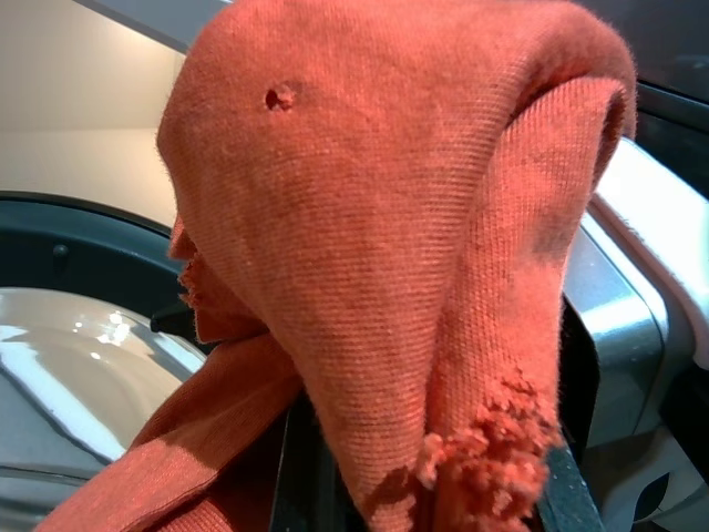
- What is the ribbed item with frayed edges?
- It is a piece of knitted fabric, draped and folded over.
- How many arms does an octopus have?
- Eight arms
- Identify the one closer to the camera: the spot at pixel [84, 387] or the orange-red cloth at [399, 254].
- The orange-red cloth at [399, 254]
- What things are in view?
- An orange-red cloth, a round glossy surface with a dark rim, and some silver and black hardware are in view.
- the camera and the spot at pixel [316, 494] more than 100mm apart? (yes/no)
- No
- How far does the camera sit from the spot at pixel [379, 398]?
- 61mm
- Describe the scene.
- A worn orange-red cloth with a small hole hangs close to the camera and fills the middle of the view. To the left is a round, shiny surface with a dark rim, and to the right are silver and black parts. The background at the upper left is a plain beige.
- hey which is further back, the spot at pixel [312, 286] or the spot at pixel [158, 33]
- The spot at pixel [158, 33]
